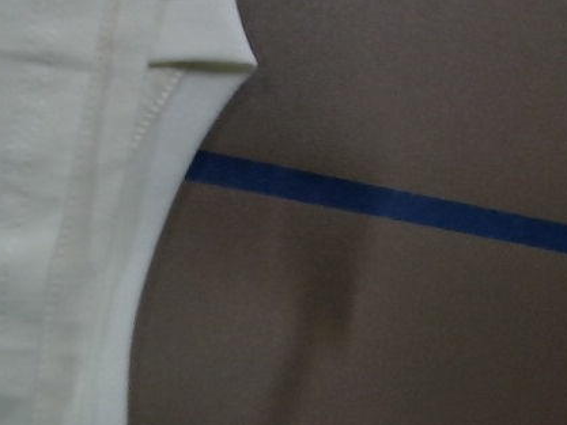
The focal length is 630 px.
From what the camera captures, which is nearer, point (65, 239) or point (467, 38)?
point (65, 239)

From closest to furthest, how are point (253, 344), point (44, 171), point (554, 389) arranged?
point (44, 171), point (253, 344), point (554, 389)

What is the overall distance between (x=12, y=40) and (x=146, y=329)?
9.3 centimetres

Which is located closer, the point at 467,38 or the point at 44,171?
the point at 44,171

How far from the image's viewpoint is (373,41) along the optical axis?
20.3 centimetres

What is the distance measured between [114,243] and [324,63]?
0.283 ft

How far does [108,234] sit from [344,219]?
0.07m

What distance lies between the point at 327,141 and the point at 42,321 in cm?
10.2

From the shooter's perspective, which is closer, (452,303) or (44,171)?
(44,171)

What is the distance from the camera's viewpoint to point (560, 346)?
0.741 ft

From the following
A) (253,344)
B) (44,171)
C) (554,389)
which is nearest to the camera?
(44,171)

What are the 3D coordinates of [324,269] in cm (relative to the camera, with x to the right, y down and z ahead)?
(1.3, 1.8, 20.4)

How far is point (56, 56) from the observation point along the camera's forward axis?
0.569 feet

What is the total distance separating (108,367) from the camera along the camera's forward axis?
18.3 cm

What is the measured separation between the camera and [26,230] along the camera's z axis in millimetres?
174

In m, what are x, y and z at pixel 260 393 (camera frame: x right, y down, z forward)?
(-0.007, 0.058, 0.201)

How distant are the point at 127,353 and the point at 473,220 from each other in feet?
0.40

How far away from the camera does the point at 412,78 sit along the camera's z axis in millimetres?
207

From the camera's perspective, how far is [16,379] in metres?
0.17

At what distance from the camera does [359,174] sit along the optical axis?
0.20 m

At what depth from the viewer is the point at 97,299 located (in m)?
0.18

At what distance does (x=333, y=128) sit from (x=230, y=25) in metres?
0.05

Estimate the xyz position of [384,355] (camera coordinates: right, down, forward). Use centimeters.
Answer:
(3.3, 4.7, 21.1)
